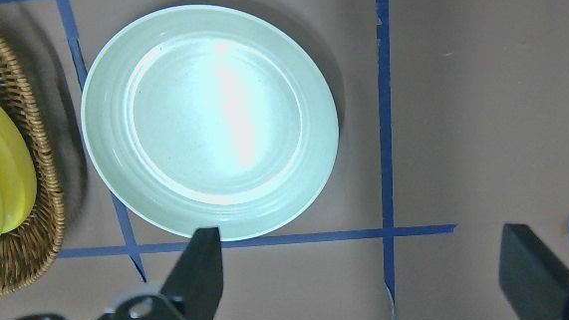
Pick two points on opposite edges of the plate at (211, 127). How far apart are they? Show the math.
Actual size ≈ 19.5 cm
Edge pixels: (82, 109), (336, 134)
Size in pixels = √((336 − 82)² + (134 − 109)²) = 255 px
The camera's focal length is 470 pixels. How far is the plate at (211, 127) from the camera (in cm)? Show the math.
Distance from the camera = focal length × actual size / size in pixels = 470 × 19.5 / 255 = 35.9 cm
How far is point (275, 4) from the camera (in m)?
0.347
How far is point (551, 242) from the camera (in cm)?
43.2
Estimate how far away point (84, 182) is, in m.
0.406
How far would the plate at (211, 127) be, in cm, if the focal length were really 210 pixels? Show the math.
Distance from the camera = focal length × actual size / size in pixels = 210 × 19.5 / 255 = 16.1 cm
